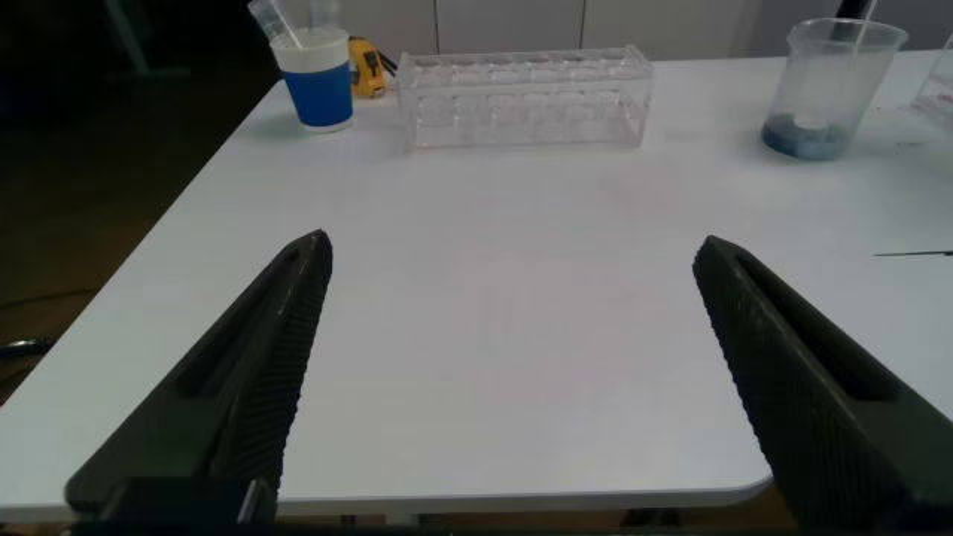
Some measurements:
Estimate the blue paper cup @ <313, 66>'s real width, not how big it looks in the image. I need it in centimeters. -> 6.2 cm
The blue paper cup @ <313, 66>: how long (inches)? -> 3.9 in
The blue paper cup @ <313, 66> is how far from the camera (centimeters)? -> 47.4 cm
